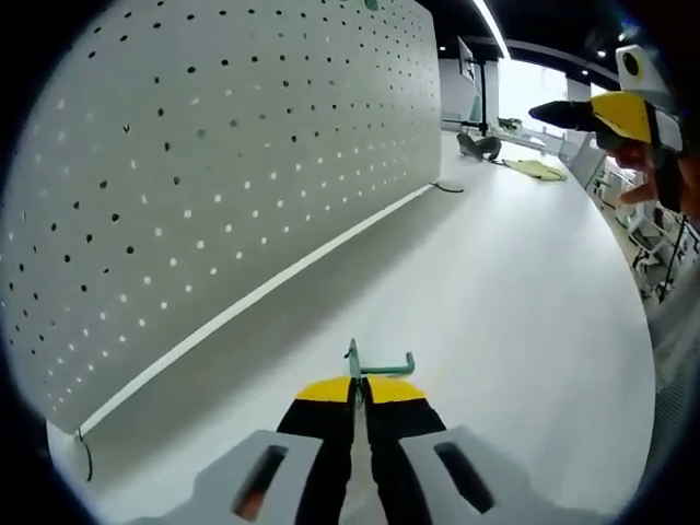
Comparing how far point (471, 290) and the green hook @ (385, 370) are from the camera, the farther is point (471, 290).
The Euclidean distance from the pegboard @ (219, 164) to the white table @ (525, 329) measures 267 millimeters.
Measured point to point, the green hook @ (385, 370) and point (330, 228) are 162 millimeters apart.
